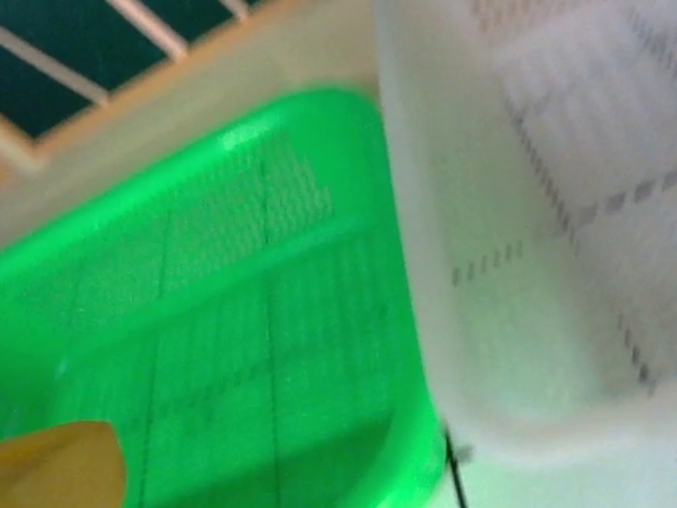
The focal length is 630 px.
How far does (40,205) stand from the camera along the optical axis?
54.9cm

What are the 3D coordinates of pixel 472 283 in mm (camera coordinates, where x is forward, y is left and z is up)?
(346, -75, -16)

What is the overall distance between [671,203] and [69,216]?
14.51 inches

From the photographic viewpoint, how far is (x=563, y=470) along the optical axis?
275 millimetres

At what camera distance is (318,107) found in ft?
1.18

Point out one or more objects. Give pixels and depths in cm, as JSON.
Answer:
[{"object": "white basket", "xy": [658, 150], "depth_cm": 32.2}, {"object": "green basket", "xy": [181, 340], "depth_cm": 45.2}]

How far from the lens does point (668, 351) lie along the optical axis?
270 mm

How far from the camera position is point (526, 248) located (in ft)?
1.11

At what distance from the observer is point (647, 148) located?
1.072 feet

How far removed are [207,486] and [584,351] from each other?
0.22m

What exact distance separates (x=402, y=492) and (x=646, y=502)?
0.11 meters

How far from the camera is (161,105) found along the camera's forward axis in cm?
48.6

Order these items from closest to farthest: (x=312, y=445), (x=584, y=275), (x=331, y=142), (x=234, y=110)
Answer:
(x=584, y=275), (x=312, y=445), (x=331, y=142), (x=234, y=110)

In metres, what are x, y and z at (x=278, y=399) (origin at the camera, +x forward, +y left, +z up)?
(0.378, 0.034, -0.085)

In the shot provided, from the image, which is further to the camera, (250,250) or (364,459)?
(250,250)

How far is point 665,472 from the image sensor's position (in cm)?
25.2

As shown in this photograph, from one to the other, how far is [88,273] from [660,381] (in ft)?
1.21
